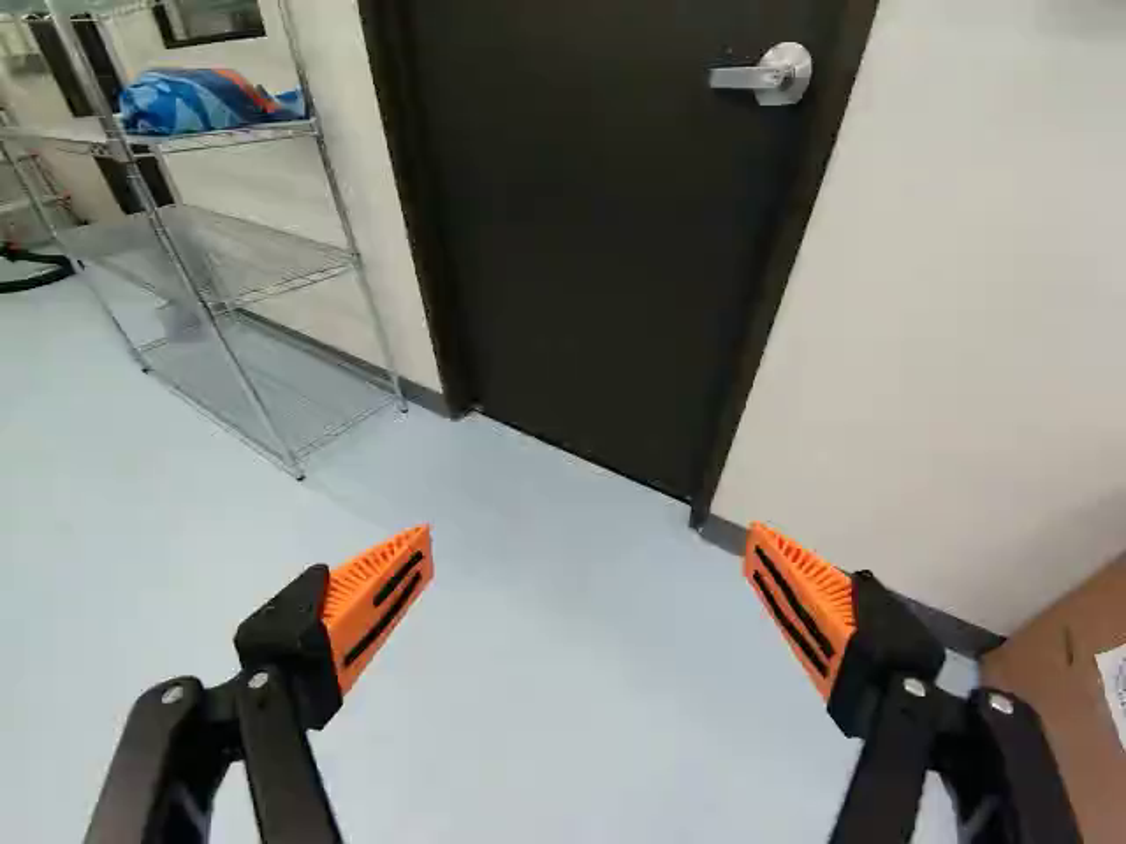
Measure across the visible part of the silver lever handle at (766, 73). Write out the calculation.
Actual span ≈ 14.3 cm
Edges: (709, 73), (810, 73)
Apparent span = 810 - 709 = 101 px
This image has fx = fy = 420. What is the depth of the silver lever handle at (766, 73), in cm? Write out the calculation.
Depth = focal length * actual span / apparent span = 420 * 14.3 / 101 = 59.5 cm
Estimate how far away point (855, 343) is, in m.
0.714
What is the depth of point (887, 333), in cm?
68.0
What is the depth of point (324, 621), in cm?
12.1
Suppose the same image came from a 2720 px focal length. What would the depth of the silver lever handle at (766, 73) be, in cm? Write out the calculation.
Depth = focal length * actual span / apparent span = 2720 * 14.3 / 101 = 385.1 cm
